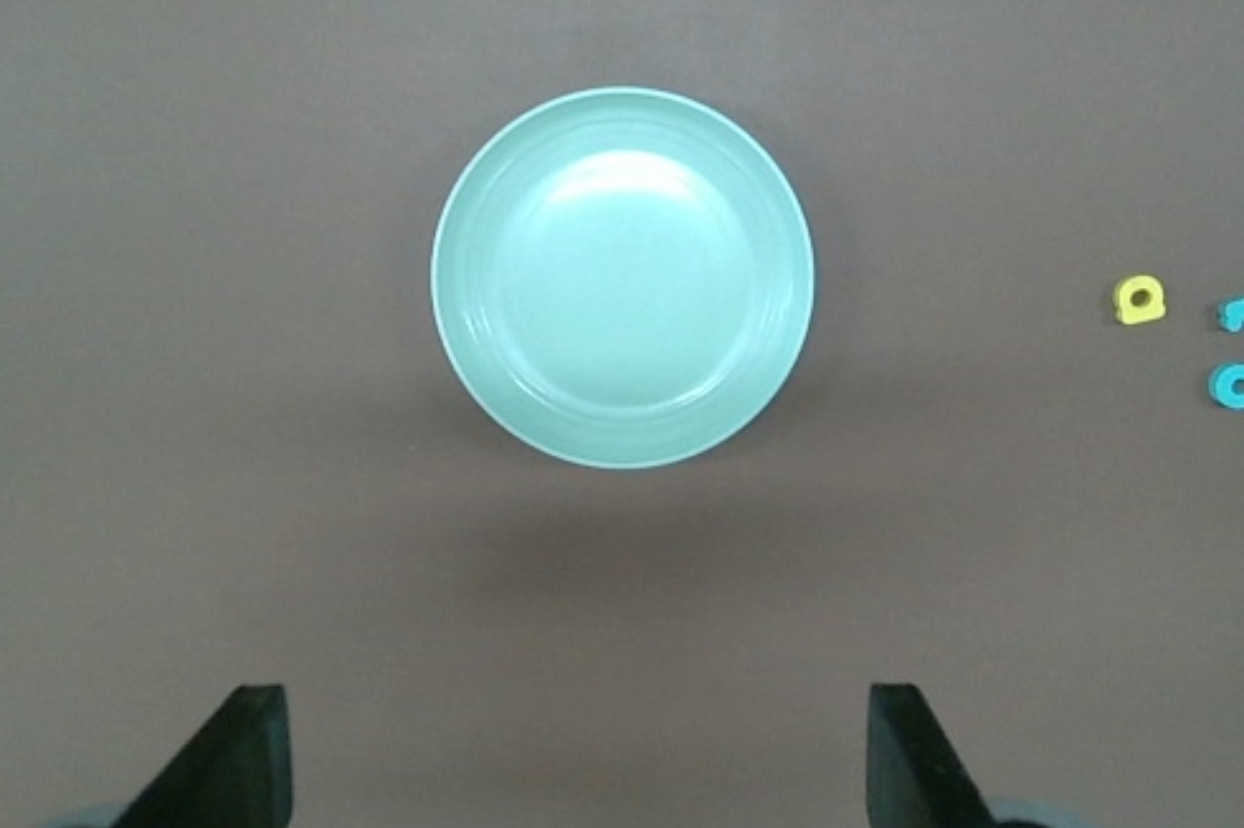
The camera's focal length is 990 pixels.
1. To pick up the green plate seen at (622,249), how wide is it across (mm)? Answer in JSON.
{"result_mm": 197}
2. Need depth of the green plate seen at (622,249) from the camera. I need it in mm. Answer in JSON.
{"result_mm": 525}
